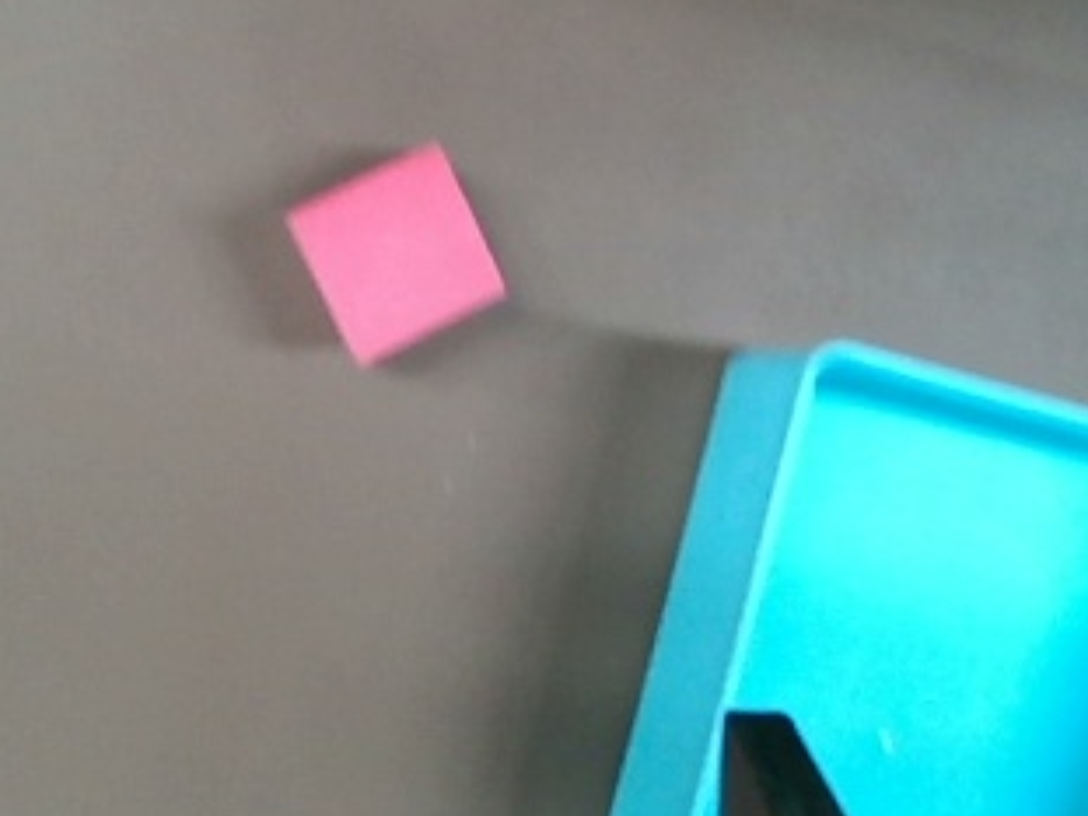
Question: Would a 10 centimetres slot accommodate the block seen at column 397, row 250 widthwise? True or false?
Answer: true

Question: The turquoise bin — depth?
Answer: about 58.9 centimetres

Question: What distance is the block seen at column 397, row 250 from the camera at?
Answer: about 49.0 centimetres

